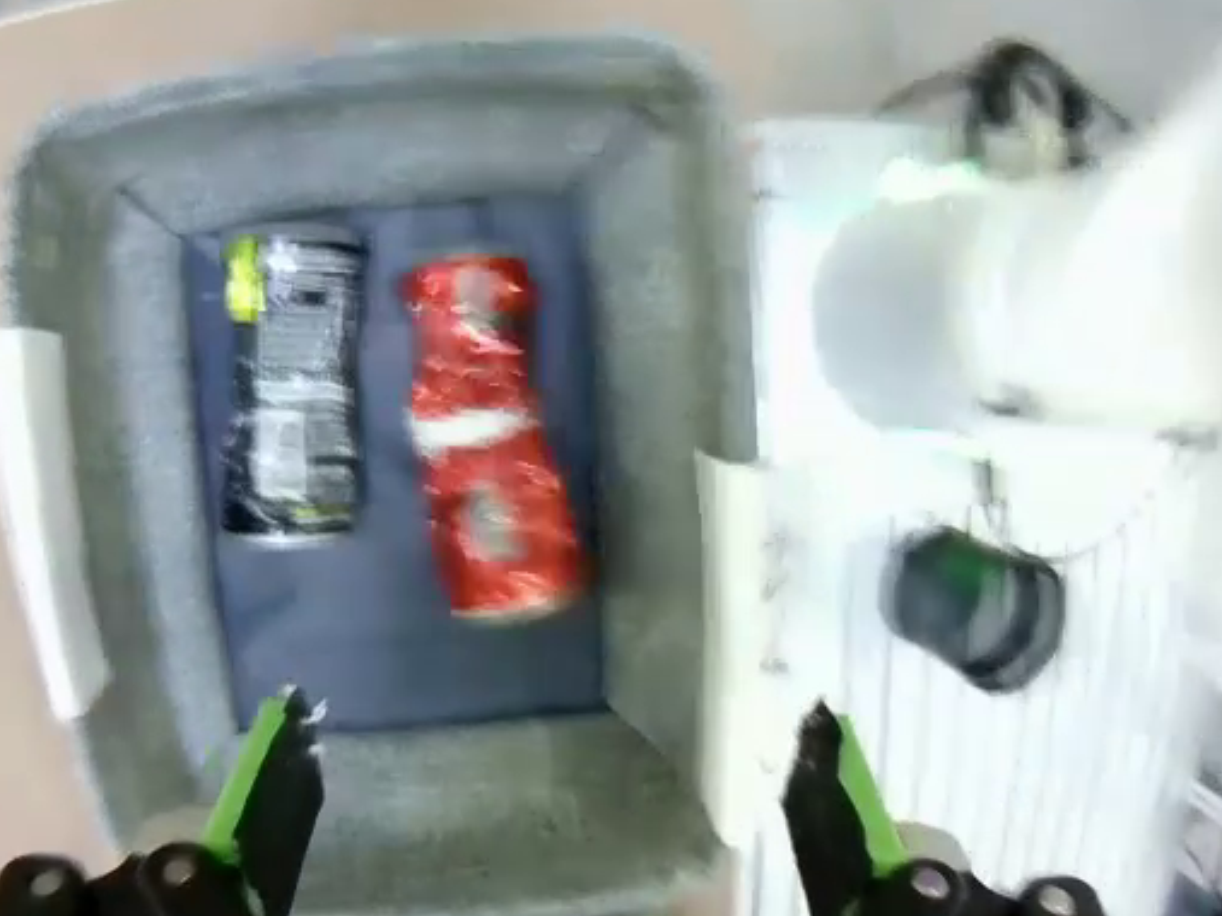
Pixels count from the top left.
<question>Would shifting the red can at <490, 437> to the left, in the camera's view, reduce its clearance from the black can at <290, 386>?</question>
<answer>yes</answer>
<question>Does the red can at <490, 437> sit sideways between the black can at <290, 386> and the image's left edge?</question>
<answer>no</answer>
